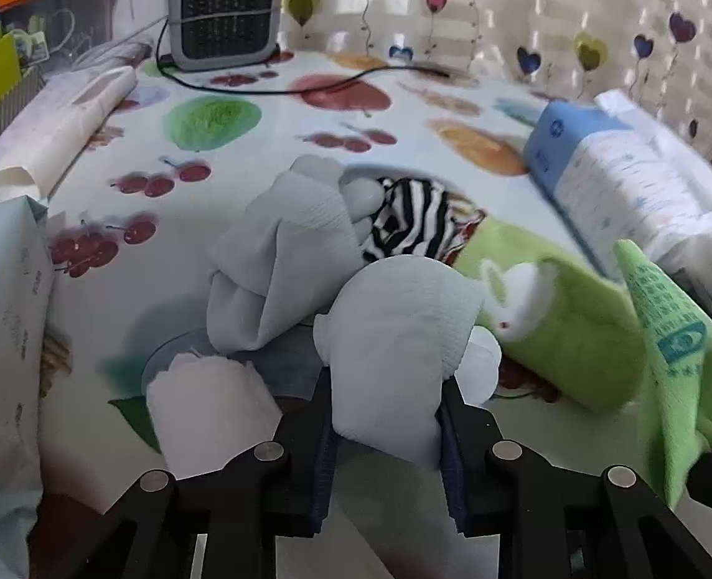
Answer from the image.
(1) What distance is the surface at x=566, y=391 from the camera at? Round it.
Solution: About 15 cm.
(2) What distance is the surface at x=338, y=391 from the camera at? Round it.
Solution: About 10 cm.
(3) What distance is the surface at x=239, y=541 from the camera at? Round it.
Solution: About 5 cm.
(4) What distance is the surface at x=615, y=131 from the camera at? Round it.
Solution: About 20 cm.
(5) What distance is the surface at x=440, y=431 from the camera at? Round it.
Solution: About 9 cm.
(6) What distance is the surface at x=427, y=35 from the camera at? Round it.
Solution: About 47 cm.
